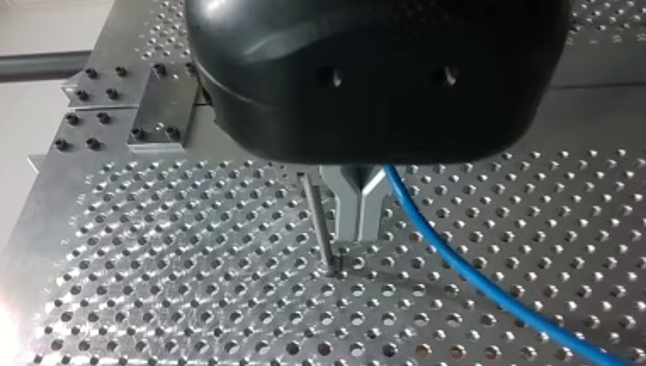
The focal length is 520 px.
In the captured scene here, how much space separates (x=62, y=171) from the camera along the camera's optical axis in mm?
436

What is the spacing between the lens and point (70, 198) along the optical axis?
41.8 cm

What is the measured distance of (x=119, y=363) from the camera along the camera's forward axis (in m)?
0.332

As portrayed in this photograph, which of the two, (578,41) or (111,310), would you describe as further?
(578,41)

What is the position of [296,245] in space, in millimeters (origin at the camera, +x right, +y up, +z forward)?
(-19, -45, 366)

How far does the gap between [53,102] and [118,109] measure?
1330 mm

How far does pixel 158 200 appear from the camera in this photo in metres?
0.406

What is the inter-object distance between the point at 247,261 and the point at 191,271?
0.132 feet

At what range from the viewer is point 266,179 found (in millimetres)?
405

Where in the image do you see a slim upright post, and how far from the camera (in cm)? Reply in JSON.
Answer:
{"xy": [318, 223], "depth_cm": 30.9}

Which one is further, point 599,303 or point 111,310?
point 111,310

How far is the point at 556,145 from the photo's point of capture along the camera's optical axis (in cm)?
39.2

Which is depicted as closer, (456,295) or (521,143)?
(456,295)

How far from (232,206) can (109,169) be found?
0.390ft

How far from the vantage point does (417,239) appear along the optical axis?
1.190ft

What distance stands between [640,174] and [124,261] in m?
0.374

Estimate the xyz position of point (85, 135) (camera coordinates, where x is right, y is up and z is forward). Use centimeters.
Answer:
(-21.0, 4.2, 45.9)

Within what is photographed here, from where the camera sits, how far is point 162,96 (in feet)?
1.545
